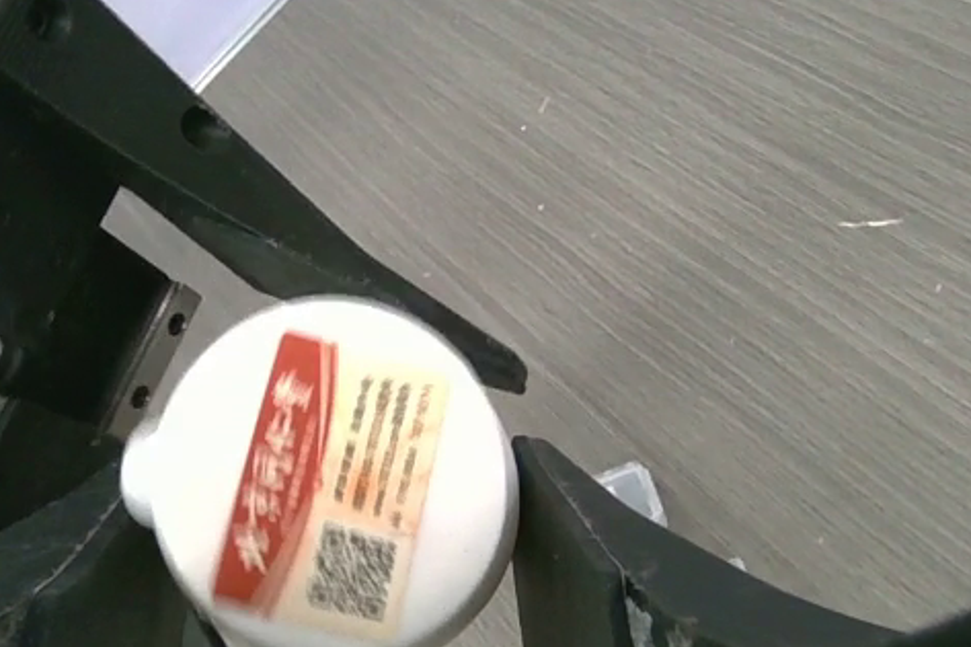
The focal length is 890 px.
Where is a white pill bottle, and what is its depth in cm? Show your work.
Position in the image: (317, 471)
Edges: (201, 354), (468, 622)
Size in pixels = sqrt((468 - 201)^2 + (622 - 354)^2) = 378 px
Actual size ≈ 4.4 cm
Depth = focal length * actual size / size in pixels = 890 * 4.4 / 378 = 10.4 cm
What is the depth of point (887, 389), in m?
0.372
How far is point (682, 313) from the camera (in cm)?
42.7
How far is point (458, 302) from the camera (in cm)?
48.9
